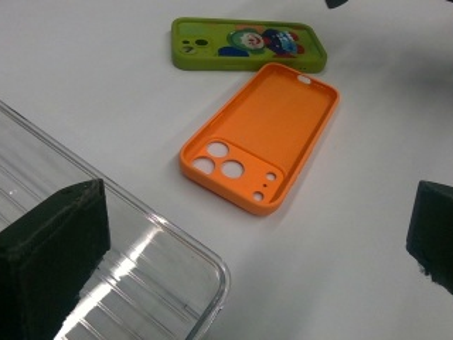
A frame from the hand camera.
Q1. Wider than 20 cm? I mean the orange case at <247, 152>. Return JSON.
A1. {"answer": false}

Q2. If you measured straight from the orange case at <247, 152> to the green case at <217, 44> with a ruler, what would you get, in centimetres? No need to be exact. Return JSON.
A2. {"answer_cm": 13}

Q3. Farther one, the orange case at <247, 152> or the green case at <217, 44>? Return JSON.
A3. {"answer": "green case"}

